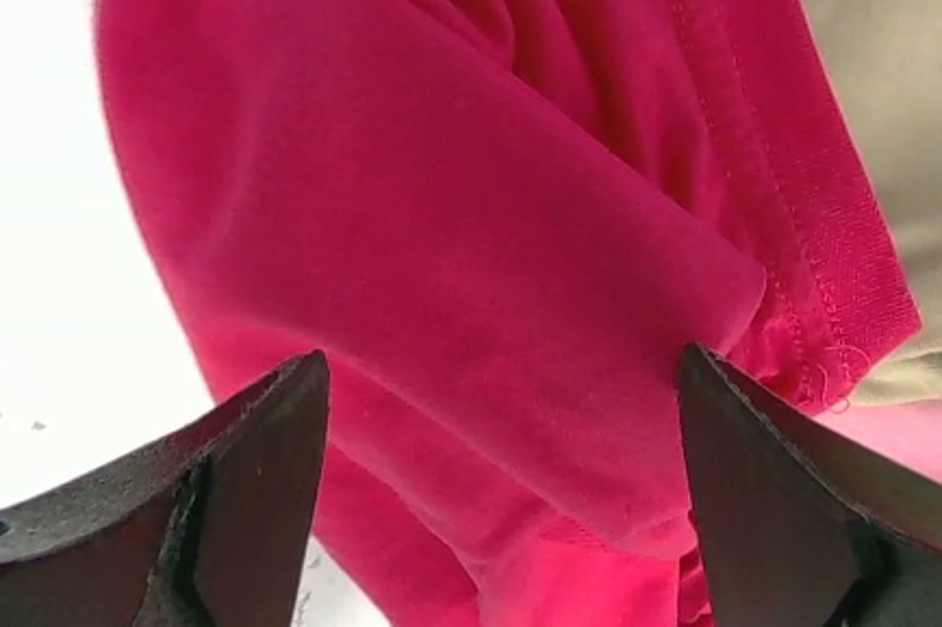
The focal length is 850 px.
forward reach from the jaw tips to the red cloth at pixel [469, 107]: 3 centimeters
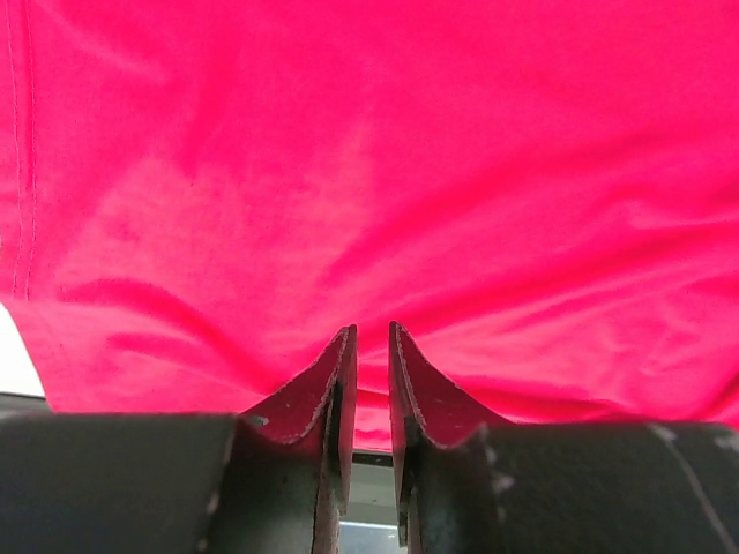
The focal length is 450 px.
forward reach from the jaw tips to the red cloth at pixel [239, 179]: 8 centimeters
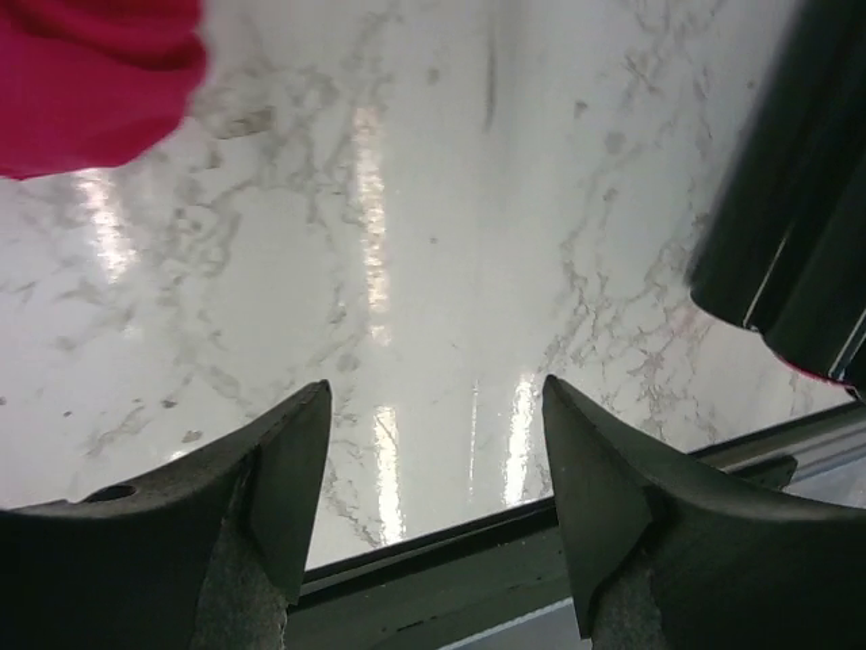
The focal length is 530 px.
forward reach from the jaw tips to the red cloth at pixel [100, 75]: 7 centimeters
